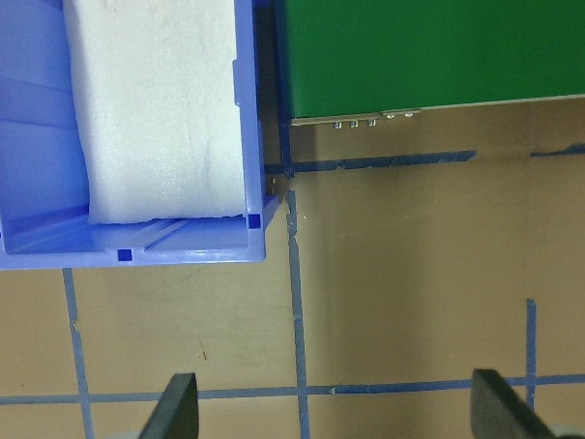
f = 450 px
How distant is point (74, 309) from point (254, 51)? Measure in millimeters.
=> 343 millimeters.
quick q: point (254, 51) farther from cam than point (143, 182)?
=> No.
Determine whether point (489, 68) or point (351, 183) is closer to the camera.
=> Point (489, 68).
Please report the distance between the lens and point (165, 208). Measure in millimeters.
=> 423 millimeters.
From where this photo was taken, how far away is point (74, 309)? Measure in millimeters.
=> 480 millimeters.
